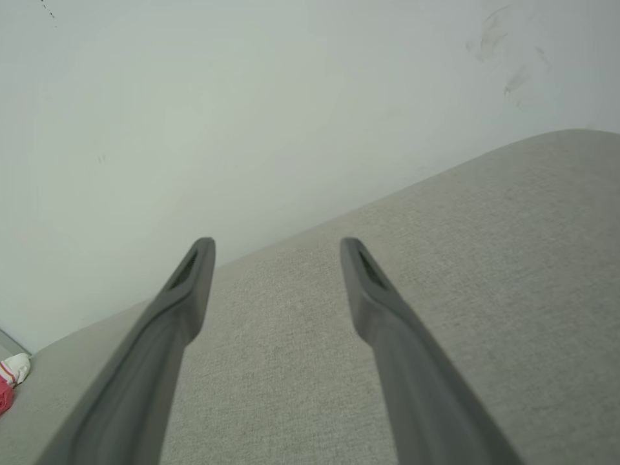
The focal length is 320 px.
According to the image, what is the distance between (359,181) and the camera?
2.121 feet

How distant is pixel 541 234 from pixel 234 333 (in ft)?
1.015

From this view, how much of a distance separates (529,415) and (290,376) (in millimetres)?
162

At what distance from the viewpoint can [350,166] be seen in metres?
0.631

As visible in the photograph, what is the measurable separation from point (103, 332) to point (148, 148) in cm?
35.7

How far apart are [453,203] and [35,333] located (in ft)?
3.660

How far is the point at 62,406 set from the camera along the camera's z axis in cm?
36.2

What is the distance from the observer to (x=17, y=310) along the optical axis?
0.777 m

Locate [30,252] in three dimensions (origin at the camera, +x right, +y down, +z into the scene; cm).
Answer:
(-69.0, 4.9, 69.0)

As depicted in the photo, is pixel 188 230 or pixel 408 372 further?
pixel 188 230

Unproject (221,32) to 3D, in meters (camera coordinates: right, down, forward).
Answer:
(-0.149, -0.341, 0.511)

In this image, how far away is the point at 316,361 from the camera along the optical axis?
269mm

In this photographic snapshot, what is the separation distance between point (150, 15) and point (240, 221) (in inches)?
16.00

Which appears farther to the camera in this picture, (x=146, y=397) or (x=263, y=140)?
(x=263, y=140)

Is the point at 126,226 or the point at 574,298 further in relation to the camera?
the point at 126,226

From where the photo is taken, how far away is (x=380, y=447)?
0.664 feet

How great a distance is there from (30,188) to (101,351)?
1.468 ft

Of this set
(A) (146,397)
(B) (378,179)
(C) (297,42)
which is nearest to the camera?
(A) (146,397)

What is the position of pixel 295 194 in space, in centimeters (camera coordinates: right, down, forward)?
(-3.2, -7.9, 65.3)

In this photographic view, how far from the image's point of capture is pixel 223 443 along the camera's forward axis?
0.786ft

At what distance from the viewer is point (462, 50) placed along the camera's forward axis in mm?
546

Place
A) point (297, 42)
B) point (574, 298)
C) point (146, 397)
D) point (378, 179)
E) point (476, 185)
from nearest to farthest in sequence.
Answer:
1. point (146, 397)
2. point (574, 298)
3. point (476, 185)
4. point (297, 42)
5. point (378, 179)

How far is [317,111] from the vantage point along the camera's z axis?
1.898ft
